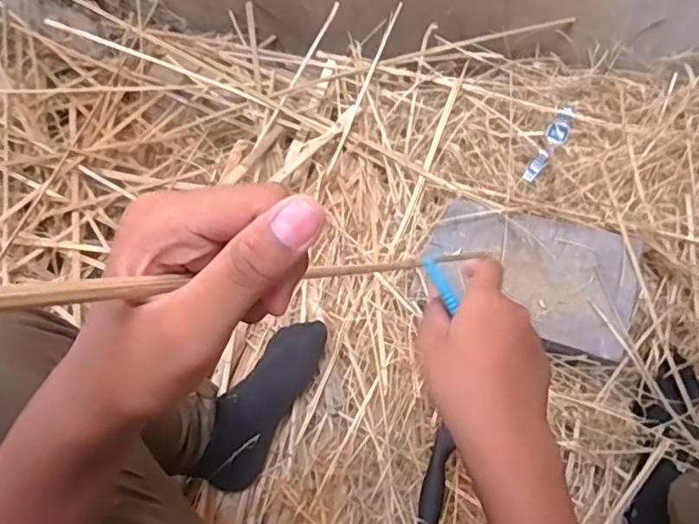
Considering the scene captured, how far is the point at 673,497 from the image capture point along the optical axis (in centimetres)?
60.8

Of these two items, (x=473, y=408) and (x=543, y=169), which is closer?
(x=473, y=408)

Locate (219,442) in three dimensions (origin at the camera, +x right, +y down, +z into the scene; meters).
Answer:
(-0.158, 0.219, 0.704)

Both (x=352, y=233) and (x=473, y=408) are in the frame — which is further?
(x=352, y=233)

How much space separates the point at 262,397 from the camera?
752mm

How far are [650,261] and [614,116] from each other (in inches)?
9.78

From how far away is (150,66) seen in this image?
119.2cm

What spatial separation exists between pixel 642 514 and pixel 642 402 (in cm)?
13.2

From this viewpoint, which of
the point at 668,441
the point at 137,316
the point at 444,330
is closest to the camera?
the point at 137,316

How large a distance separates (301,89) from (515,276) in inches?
21.81

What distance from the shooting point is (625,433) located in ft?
2.324

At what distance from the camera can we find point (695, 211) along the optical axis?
2.717 ft

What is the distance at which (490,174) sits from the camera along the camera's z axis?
920 millimetres

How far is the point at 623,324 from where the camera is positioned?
72.1cm

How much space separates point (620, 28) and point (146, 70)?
0.889 m

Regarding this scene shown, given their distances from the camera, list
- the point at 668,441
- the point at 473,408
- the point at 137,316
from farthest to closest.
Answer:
the point at 668,441
the point at 473,408
the point at 137,316

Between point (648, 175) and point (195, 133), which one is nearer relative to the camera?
point (648, 175)

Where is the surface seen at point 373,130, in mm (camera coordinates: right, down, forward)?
(41, -227, 996)

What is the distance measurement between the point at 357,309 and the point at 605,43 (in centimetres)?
58.9

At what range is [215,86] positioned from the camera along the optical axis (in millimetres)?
1136

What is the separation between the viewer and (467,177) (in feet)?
3.039

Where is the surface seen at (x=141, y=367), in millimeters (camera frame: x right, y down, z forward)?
(-75, 38, 208)

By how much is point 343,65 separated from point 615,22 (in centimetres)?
47.2
